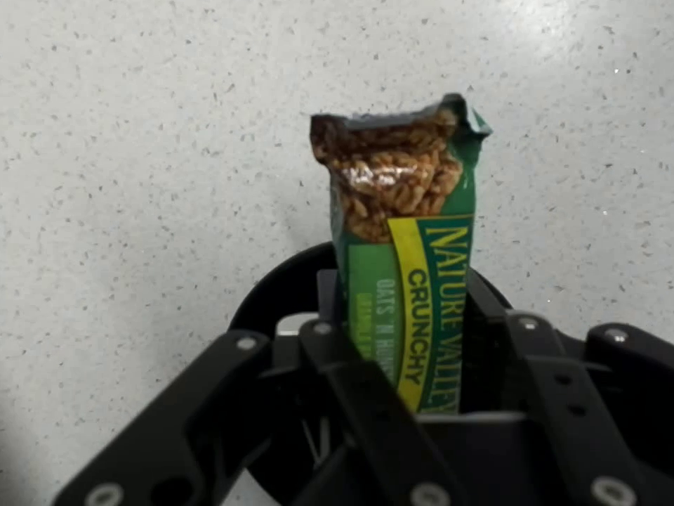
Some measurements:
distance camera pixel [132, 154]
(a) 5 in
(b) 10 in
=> b
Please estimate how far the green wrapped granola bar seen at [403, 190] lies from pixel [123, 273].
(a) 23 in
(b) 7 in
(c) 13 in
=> b
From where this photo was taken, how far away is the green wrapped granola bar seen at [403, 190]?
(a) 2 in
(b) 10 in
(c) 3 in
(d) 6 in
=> d
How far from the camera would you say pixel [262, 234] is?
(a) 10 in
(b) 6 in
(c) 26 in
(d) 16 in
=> a
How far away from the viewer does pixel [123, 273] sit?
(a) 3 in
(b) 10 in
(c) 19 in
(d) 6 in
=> b
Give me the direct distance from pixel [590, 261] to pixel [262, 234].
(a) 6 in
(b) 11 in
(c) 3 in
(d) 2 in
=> a
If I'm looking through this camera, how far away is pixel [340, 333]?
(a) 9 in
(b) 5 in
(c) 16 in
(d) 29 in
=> b
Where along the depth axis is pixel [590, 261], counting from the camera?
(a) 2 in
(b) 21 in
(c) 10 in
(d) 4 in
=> c
